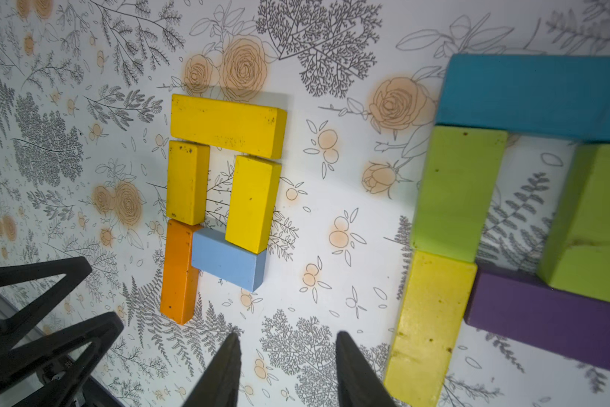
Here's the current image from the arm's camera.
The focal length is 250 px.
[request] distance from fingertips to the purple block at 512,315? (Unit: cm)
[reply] 11.2 cm
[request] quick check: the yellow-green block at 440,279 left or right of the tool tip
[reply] right
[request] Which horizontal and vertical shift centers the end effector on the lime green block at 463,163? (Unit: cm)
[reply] right: 8.4 cm and up: 5.0 cm
